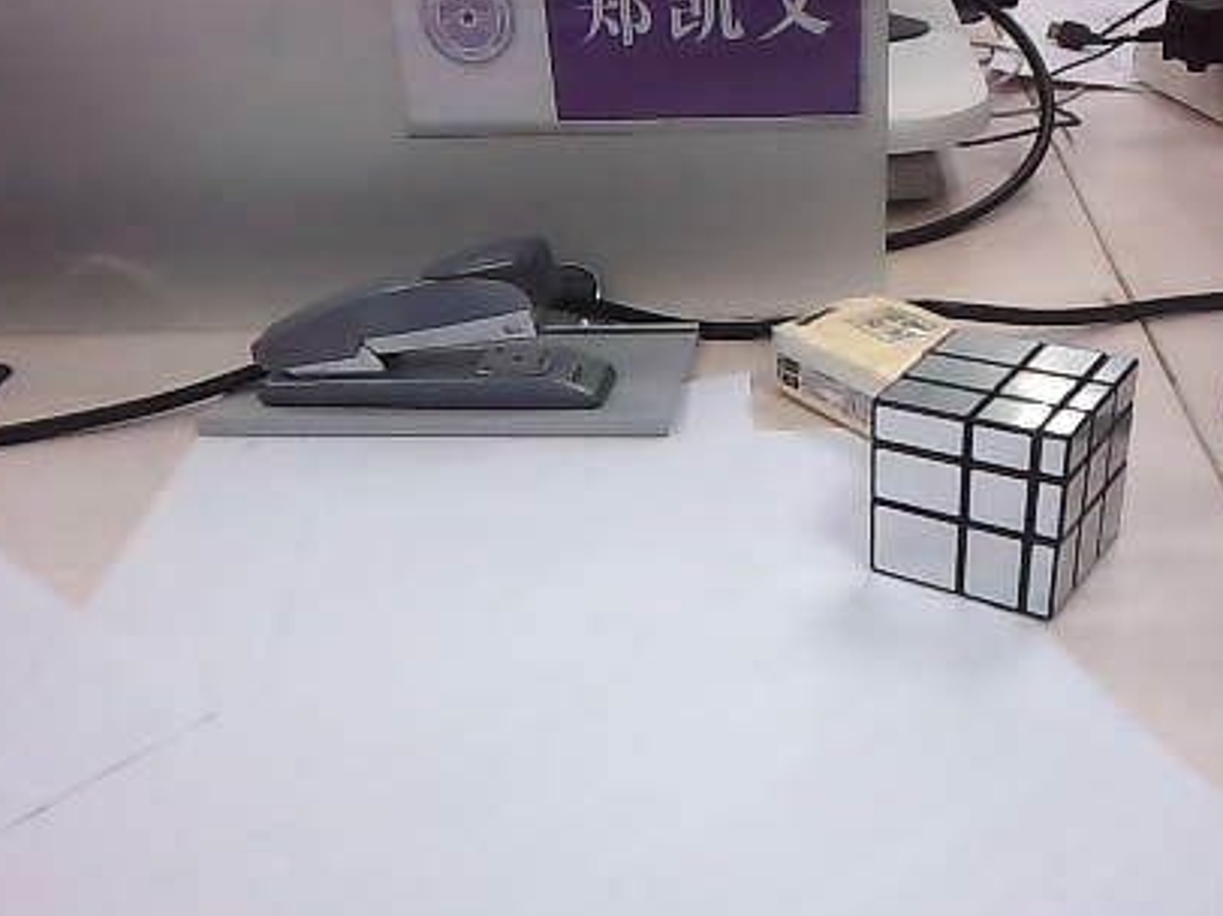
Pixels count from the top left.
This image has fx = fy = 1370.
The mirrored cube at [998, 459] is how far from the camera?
36.7 centimetres
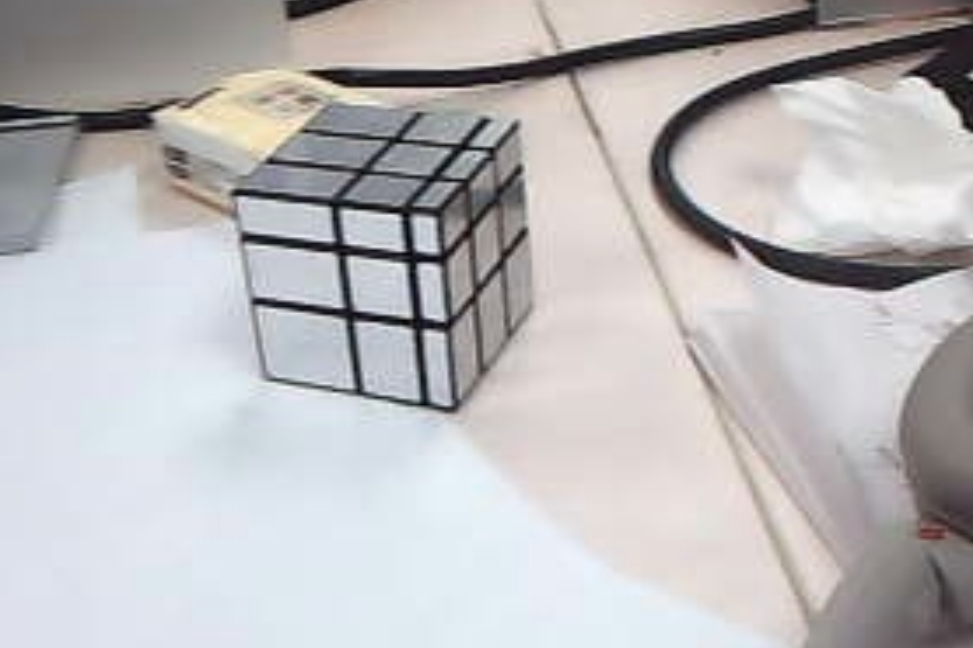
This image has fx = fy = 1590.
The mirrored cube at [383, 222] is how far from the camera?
38.4 centimetres
